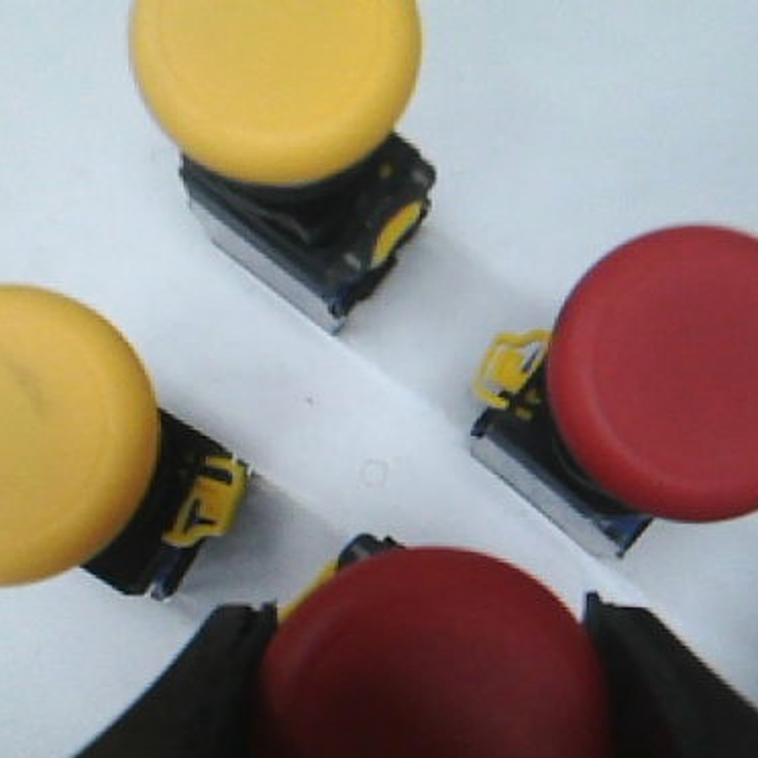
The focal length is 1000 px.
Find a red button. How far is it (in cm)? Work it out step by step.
Position in the image: (695, 355)
Endpoints: (696, 227), (696, 520)
Apparent size = 520 − 227 = 293 px
Physical size ≈ 3.8 cm
Distance = focal length × physical size / apparent size = 1000 × 3.8 / 293 = 13.0 cm
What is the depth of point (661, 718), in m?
0.10
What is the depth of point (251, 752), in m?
0.10
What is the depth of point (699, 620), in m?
0.20
